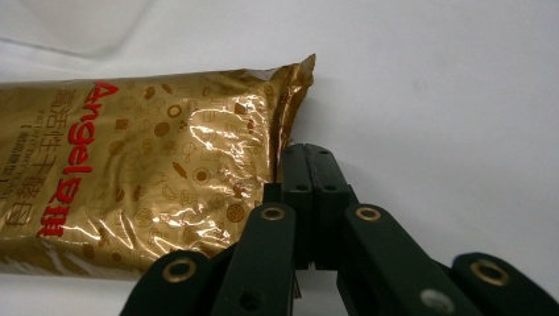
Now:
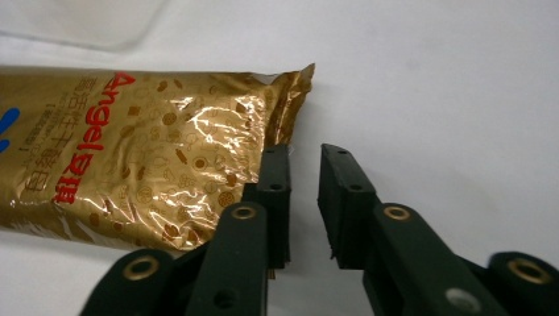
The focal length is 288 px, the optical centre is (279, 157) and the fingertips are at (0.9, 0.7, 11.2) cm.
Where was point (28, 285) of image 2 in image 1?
out of view
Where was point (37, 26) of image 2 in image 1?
[4, 31]
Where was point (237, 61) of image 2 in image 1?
[229, 61]
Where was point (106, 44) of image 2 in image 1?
[82, 50]
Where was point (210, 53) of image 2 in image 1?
[197, 57]
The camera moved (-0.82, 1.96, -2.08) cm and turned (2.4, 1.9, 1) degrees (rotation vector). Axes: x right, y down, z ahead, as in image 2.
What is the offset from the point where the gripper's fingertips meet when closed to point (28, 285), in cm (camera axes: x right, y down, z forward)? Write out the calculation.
Same point in image 1: out of view, so can't triangulate
Estimated depth ~ 13.0 cm
Right of the camera = (x - centre x) * depth / focal length = (28 - 279) * 13.0 / 288 = -11.3 cm
Down from the camera = (y - centre y) * depth / focal length = (285 - 157) * 13.0 / 288 = 5.8 cm
Offset = (right, down, depth) - fingertips = (-11.3, 5.8, 13.0) - (0.9, 0.7, 11.2) = (-12.2, 5.1, 1.8) cm
Would the fingertips close on that exact spot? no
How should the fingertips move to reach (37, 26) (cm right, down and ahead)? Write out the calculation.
Same point in image 1: (4, 31)
Lens distortion: small
Corrected for the turn = (4, 31) rotated by (-2.4, -1.9, -1) degrees = (-12, 46)
Disparity in x = -12 - 37 = -49 px
Pixels from centre = -12 - 279 = -291 px
Depth = (focal length * move right - pixels from centre * move ahead) / disparity = (288 * (-0.82) - (-291) * (-2.08)) / (-49) = (-236.16 - 605.28) / (-49) = -841.44 / (-49) = 17.2 cm
Right of the camera ~ -14.6 cm
Down from the camera ~ -7.9 cm
Offset = (right, down, depth) - fingertips = (-14.6, -7.9, 17.2) - (0.9, 0.7, 11.2) = (-15.5, -8.6, 6.0) cm
Would the fingertips close on that exact spot? no
